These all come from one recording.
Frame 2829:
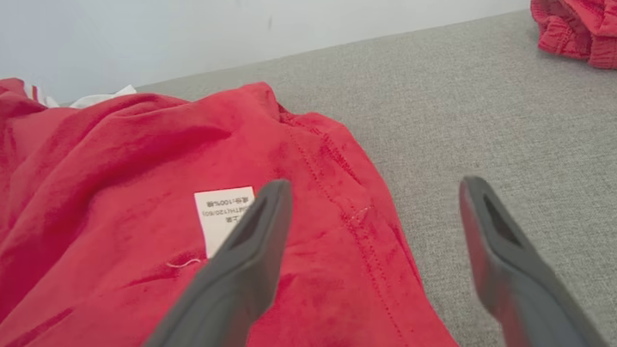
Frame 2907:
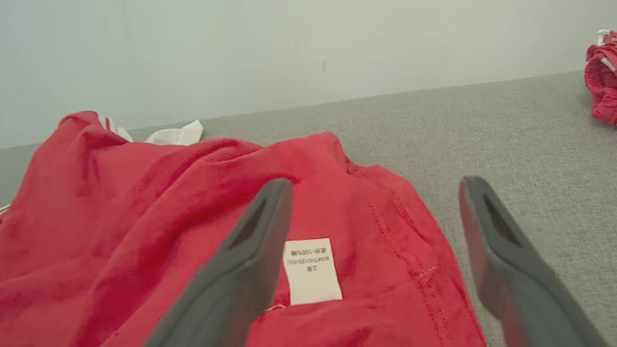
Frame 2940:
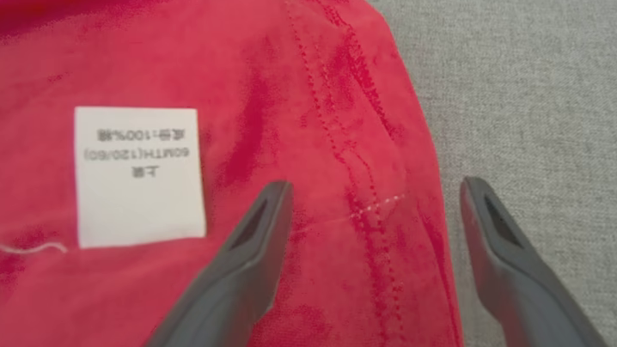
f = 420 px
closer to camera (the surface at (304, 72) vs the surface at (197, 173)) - the surface at (197, 173)
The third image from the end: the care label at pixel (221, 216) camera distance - 19.8 cm
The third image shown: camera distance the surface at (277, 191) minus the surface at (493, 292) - 2.8 cm
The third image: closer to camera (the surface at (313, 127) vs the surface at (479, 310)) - the surface at (479, 310)
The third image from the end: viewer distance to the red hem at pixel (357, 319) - 15.8 cm
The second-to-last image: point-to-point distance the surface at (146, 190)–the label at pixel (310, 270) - 12.5 cm
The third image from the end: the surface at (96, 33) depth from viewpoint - 66.6 cm
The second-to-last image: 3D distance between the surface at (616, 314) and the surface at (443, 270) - 8.3 cm
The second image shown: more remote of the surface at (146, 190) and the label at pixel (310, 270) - the surface at (146, 190)
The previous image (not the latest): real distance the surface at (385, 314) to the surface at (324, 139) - 15.0 cm
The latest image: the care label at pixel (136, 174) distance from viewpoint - 10.8 cm
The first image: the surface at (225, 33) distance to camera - 64.5 cm
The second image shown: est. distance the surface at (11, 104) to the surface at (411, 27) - 66.6 cm
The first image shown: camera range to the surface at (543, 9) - 31.3 cm
